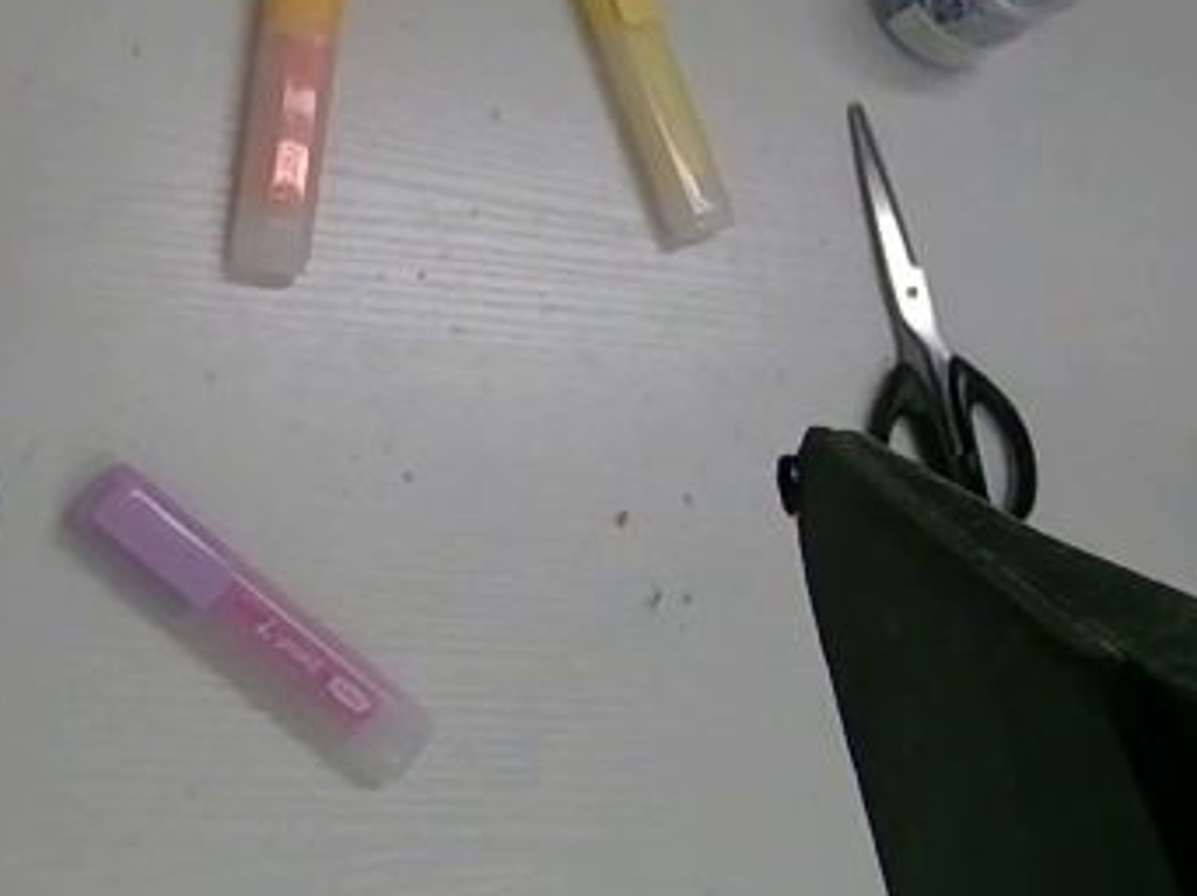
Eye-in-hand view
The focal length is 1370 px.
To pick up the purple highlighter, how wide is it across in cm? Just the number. 2.7
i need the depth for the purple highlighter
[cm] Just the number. 37.4
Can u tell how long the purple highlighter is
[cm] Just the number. 11.6
